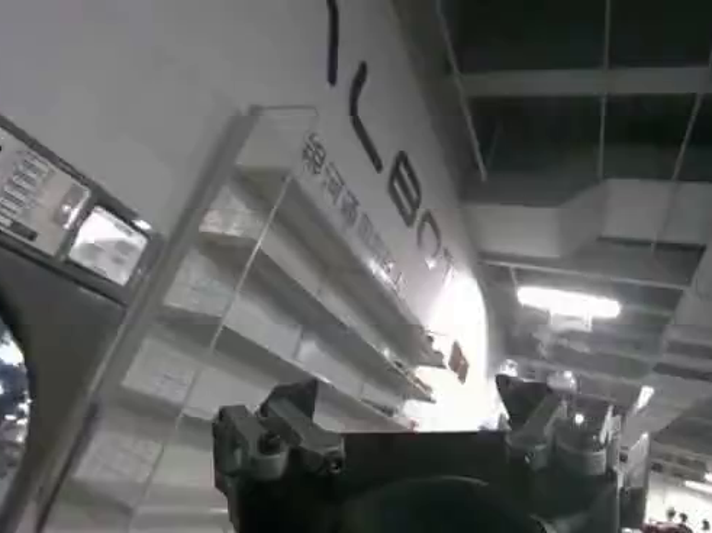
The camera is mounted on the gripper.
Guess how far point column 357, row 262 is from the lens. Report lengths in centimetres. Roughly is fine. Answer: ~276cm
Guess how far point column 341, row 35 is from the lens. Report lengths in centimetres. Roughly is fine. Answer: ~280cm
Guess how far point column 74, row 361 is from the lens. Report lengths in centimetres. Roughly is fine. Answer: ~75cm
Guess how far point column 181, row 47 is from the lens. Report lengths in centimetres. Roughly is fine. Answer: ~188cm
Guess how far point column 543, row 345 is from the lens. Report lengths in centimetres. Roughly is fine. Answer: ~847cm
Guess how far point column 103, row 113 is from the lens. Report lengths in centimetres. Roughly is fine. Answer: ~167cm
